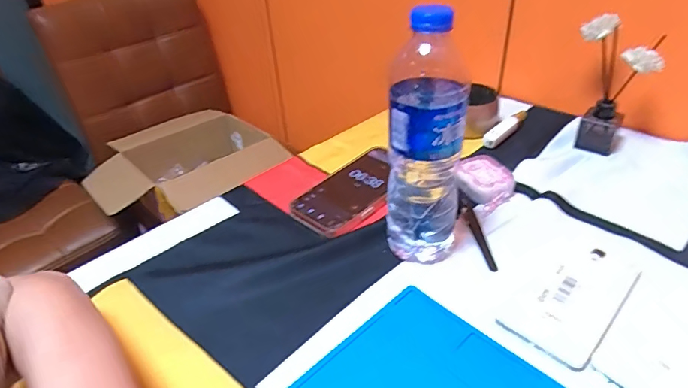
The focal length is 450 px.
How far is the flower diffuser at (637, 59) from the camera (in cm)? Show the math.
Opposite edges: (615, 13), (609, 155)
Actual span: about 17.6 cm
Span in pixels = sqrt((615 - 609)^2 + (155 - 13)^2) = 142 px
Distance from the camera = focal length * actual span / span in pixels = 450 * 17.6 / 142 = 55.8 cm
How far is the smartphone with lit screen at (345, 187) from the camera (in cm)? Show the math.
Opposite edges: (291, 215), (387, 152)
Actual span: about 13.6 cm
Span in pixels = sqrt((387 - 291)^2 + (215 - 152)^2) = 115 px
Distance from the camera = focal length * actual span / span in pixels = 450 * 13.6 / 115 = 53.2 cm
